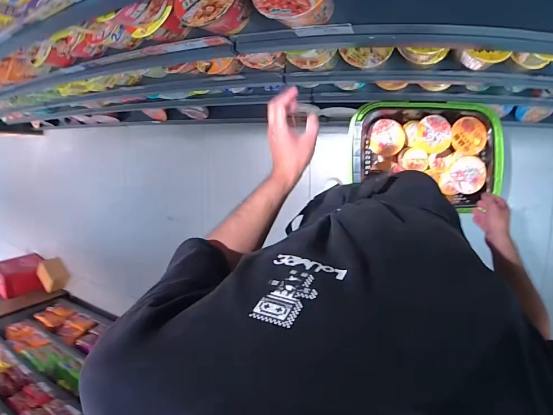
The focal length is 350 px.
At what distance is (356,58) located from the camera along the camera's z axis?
0.729 m

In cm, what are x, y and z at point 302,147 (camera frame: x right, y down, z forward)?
(4.3, -10.2, 57.7)

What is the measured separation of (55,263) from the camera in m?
2.425

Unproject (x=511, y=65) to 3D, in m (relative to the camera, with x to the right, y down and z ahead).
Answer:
(0.571, -0.333, 0.646)

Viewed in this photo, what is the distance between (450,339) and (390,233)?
0.165 meters

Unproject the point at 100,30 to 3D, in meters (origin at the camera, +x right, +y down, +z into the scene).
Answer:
(-0.398, -0.363, 0.609)

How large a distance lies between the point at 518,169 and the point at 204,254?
1.507m

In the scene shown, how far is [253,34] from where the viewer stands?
62.1 cm

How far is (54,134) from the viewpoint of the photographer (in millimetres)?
2377

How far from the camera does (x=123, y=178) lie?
6.738ft

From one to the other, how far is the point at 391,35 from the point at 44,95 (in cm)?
136.5

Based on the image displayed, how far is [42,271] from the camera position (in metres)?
2.299

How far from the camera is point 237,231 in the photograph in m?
0.543

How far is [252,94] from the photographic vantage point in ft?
4.144

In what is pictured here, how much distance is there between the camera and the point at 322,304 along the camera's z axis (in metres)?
0.265
